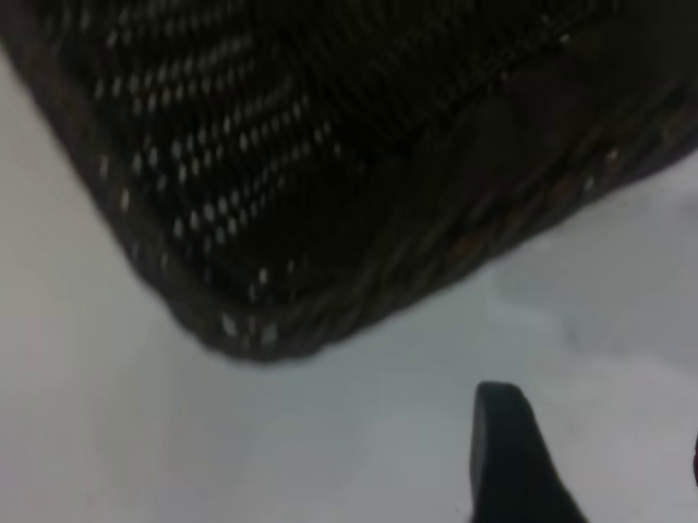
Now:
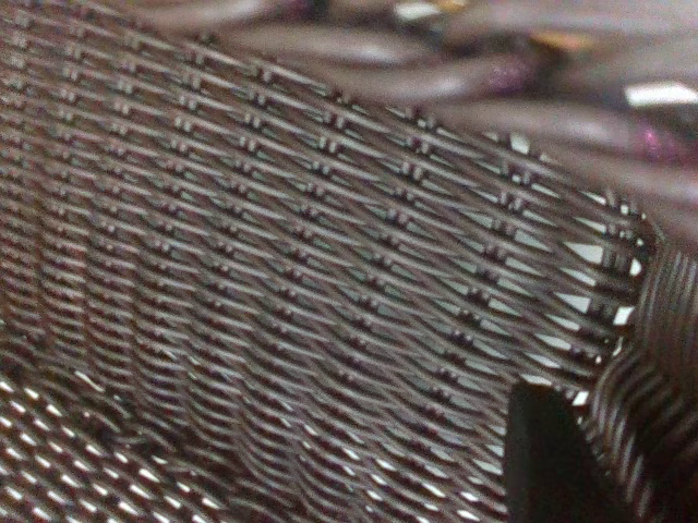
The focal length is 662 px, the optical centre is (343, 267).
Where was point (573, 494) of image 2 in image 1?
on the gripper
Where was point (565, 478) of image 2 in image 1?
on the gripper
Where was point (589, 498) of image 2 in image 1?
on the gripper
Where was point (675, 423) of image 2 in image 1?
on the gripper
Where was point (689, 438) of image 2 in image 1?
on the gripper
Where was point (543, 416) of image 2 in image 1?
on the gripper
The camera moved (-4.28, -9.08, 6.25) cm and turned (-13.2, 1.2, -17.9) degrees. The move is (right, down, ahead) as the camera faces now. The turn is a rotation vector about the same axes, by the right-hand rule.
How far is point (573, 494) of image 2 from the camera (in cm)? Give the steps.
In image 1: it moves with the camera, so can't triangulate
Depth by eye ≈ 8.9 cm
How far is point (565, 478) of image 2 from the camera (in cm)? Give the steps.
In image 1: it moves with the camera, so can't triangulate
Depth by eye ≈ 9.2 cm
